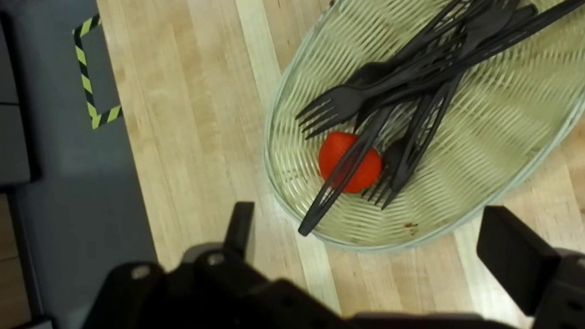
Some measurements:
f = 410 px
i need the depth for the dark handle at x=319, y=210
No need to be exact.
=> Depth: 27 centimeters.
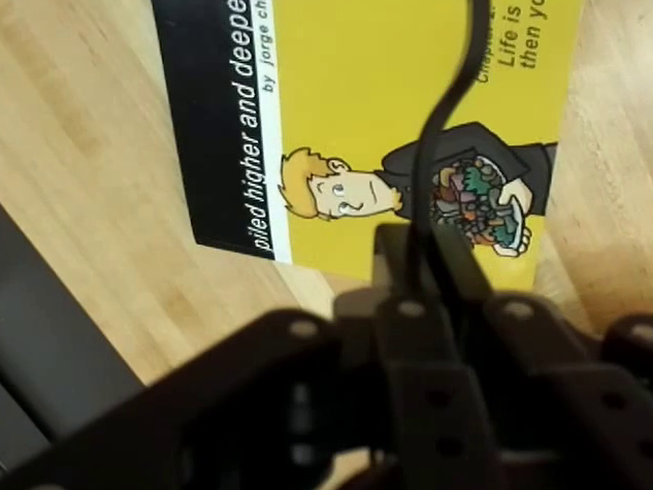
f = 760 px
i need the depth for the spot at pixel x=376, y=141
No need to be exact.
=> Depth: 36 centimeters.
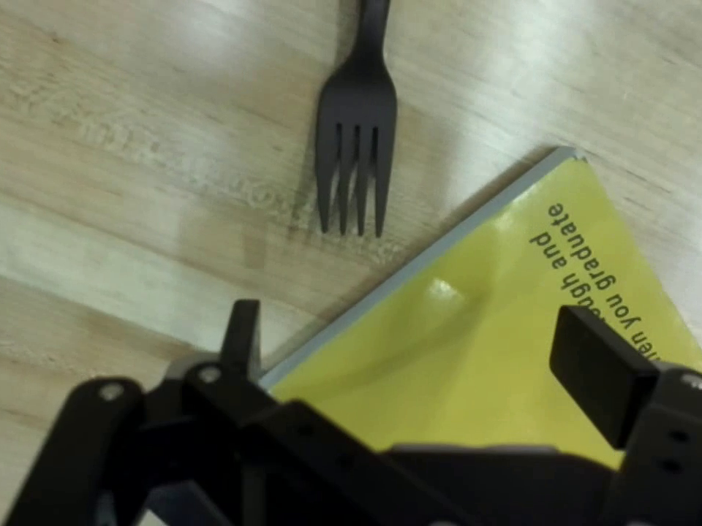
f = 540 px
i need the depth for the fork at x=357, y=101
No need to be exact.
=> Depth: 17 centimeters.
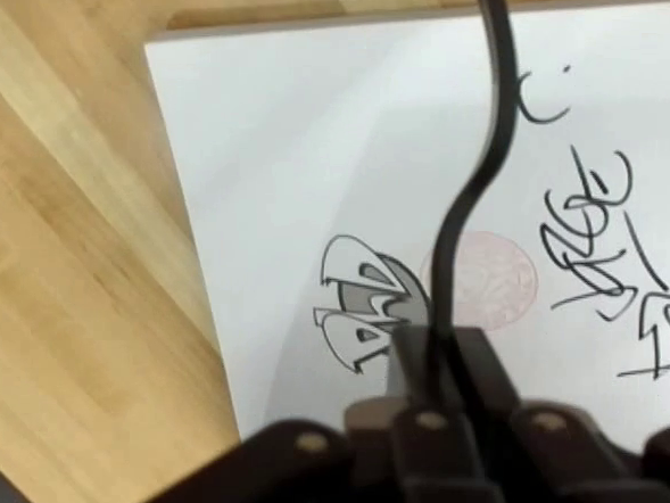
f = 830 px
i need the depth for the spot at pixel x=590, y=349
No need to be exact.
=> Depth: 30 centimeters.
